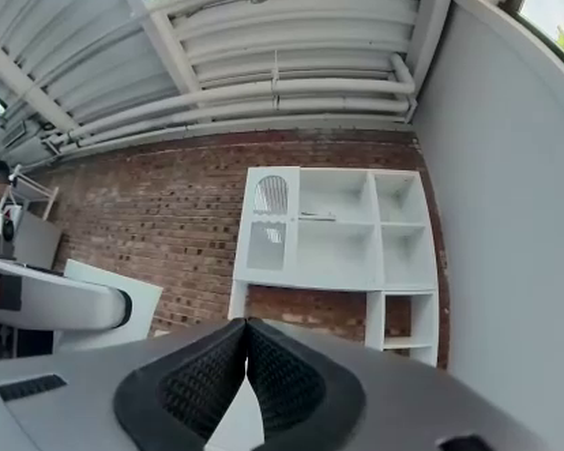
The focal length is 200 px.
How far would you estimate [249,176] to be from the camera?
114.3cm

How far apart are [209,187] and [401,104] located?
62.53 inches

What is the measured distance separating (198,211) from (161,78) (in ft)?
4.371

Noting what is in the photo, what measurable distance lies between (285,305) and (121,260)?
131.6 centimetres

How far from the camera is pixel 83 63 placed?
1.053 metres

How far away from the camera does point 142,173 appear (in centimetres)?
163.6

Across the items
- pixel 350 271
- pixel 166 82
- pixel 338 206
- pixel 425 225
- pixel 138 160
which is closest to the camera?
pixel 425 225

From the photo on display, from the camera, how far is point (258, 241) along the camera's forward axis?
1.018 meters

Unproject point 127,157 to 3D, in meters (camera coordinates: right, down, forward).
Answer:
(-1.625, -0.719, 1.740)

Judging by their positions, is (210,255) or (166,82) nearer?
(210,255)

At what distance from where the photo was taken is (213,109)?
142.0 centimetres

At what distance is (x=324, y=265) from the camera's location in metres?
1.202

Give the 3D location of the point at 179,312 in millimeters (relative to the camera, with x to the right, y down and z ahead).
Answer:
(-662, 590, 1205)

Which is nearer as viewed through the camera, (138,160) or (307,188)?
(307,188)

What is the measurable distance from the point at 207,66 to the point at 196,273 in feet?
5.540

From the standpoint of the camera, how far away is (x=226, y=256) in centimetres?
131.9

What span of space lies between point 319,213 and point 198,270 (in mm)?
881

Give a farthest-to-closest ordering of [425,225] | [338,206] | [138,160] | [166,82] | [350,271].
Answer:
[138,160]
[166,82]
[338,206]
[350,271]
[425,225]

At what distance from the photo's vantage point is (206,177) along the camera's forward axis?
1.548 meters

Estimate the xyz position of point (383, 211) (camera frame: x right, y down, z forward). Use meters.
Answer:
(0.645, -0.081, 1.268)

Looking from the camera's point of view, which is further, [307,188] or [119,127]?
[119,127]

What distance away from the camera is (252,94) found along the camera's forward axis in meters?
1.288

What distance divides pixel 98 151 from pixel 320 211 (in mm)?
2658
